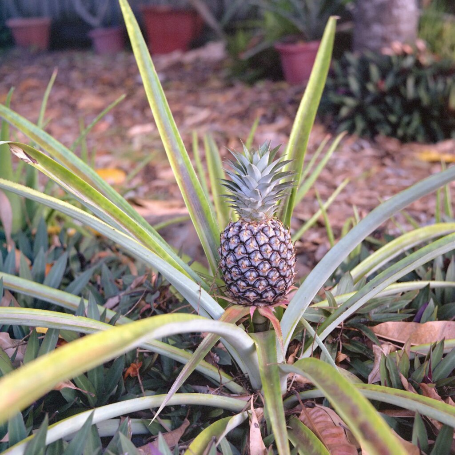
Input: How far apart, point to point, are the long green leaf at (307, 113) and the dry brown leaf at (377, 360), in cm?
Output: Best guess: 40.6 cm.
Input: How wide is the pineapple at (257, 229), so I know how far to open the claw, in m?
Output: It's about 0.097 m across.
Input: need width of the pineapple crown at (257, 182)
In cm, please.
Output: Looks like 11.7 cm.
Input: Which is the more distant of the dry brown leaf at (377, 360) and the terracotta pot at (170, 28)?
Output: My answer is the terracotta pot.
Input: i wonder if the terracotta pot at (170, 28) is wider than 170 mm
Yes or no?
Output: Yes.
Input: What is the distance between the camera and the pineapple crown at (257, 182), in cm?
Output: About 97.1 cm.
